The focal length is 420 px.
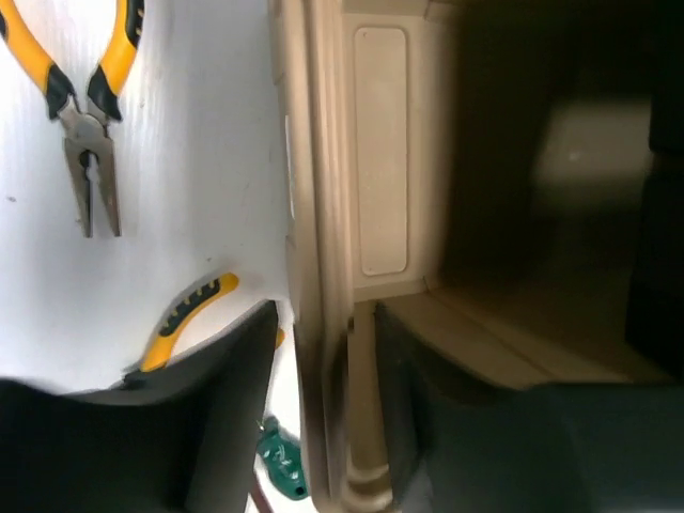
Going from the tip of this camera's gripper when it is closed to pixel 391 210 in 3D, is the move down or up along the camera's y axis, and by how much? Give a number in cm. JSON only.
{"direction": "up", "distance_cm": 5.2}

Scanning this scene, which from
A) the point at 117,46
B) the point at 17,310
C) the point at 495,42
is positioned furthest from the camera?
the point at 495,42

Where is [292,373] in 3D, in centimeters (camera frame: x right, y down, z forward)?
(-3.7, 8.2, 31.0)

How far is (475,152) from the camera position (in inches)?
11.47

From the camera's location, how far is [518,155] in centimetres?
30.1

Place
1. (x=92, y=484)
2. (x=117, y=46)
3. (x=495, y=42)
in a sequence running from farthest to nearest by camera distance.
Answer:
(x=495, y=42), (x=117, y=46), (x=92, y=484)

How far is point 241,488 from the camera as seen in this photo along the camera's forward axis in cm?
9.4

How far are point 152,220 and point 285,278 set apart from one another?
0.093 metres

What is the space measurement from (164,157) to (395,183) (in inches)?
5.75

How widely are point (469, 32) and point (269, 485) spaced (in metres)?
0.361

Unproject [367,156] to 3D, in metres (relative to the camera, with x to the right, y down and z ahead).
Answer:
(0.016, -0.068, 0.268)

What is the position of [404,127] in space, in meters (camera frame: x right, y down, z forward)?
(0.041, -0.088, 0.273)

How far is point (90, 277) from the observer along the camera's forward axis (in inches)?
10.07

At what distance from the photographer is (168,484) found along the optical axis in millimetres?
60

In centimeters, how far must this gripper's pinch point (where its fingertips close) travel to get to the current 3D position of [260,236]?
14.2

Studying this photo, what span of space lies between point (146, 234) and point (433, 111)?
7.87 inches

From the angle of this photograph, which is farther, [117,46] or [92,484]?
[117,46]

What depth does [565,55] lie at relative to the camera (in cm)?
28.9

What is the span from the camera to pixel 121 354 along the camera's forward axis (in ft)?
0.894

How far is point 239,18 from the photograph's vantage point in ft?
0.797

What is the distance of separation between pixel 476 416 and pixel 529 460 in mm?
11

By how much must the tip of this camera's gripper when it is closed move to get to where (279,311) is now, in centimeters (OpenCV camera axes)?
(-3.8, 1.8, 14.6)

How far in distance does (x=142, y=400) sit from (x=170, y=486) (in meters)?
0.014

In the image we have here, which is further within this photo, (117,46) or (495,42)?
(495,42)

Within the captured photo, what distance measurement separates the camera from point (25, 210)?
237mm

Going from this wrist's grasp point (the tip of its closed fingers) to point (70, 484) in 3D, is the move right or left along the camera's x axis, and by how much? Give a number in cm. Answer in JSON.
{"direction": "left", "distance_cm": 2.0}
